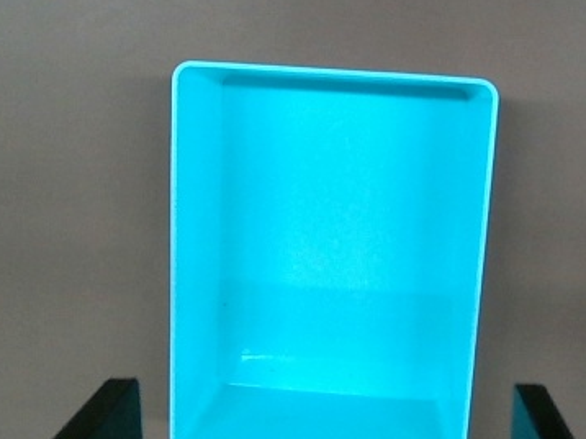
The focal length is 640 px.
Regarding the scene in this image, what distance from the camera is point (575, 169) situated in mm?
535

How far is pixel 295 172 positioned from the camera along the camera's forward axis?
0.573 metres

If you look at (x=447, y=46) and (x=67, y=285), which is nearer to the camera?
(x=447, y=46)

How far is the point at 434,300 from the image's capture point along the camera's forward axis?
1.899 feet

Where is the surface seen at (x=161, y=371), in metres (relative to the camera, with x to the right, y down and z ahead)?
(-0.125, 0.145, 0.646)

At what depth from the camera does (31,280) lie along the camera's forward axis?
0.646 metres

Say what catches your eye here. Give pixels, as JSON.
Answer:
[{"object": "empty bin", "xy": [331, 77]}]

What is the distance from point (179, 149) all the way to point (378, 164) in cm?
17.6

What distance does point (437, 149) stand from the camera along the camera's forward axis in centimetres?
54.8

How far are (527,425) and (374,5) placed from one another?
18.24 inches

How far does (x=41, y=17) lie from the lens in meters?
0.584

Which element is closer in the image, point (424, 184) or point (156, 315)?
point (424, 184)

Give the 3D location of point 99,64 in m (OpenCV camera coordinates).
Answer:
(-0.173, -0.140, 0.586)

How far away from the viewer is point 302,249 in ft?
1.933

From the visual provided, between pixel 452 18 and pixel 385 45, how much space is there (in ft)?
0.204

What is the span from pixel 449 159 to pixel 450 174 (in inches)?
0.53

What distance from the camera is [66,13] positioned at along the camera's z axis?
58.0 centimetres

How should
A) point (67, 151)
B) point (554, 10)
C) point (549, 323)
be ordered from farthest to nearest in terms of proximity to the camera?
point (67, 151)
point (549, 323)
point (554, 10)
